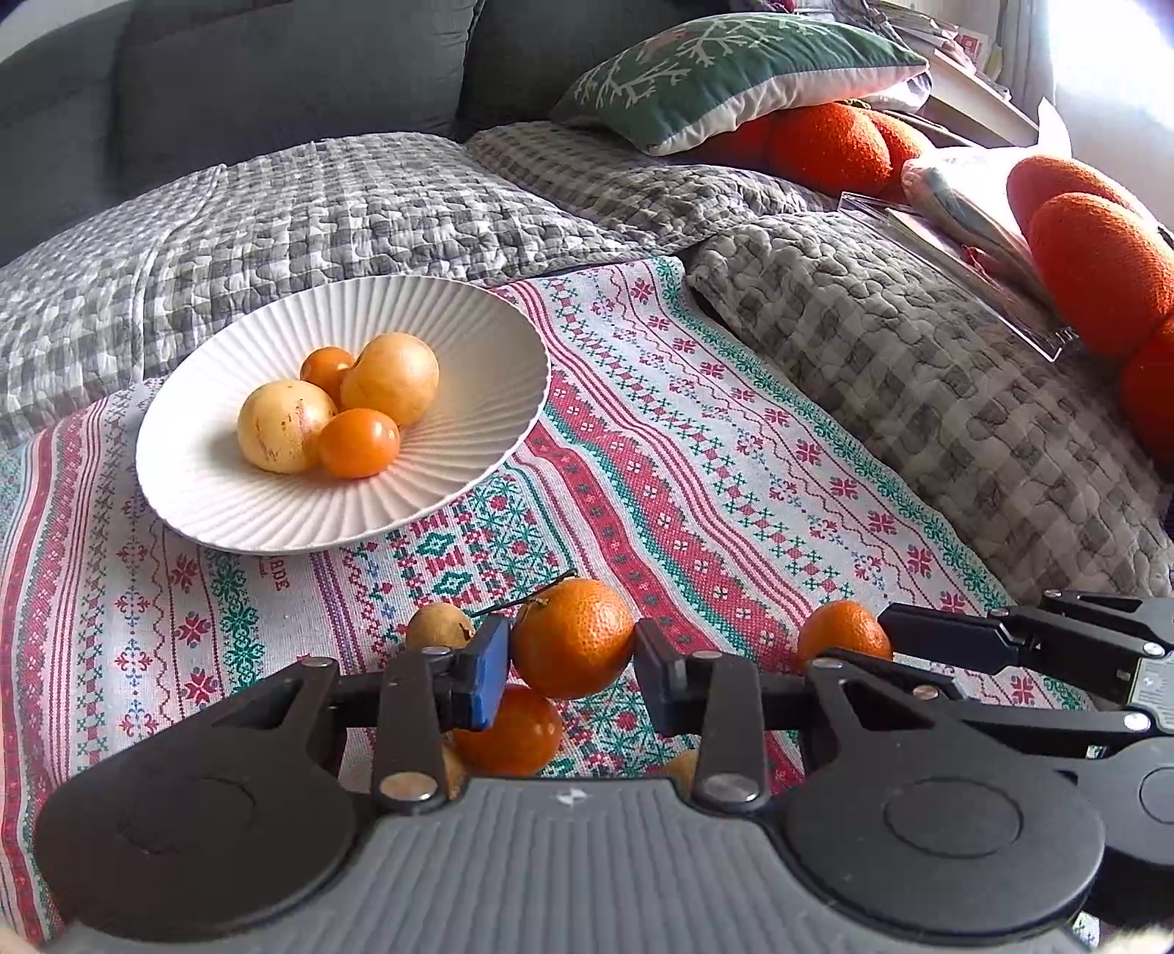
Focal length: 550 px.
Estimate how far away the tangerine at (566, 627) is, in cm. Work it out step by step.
True size ~ 3.2 cm
Edges: (545, 590), (601, 690)
Size in the image = sqrt((601 - 545)**2 + (690 - 590)**2) = 115 px
Distance = focal length * true size / size in the image = 550 * 3.2 / 115 = 15.3 cm
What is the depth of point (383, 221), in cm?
34.3
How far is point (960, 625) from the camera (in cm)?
14.3
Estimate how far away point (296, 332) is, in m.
0.286
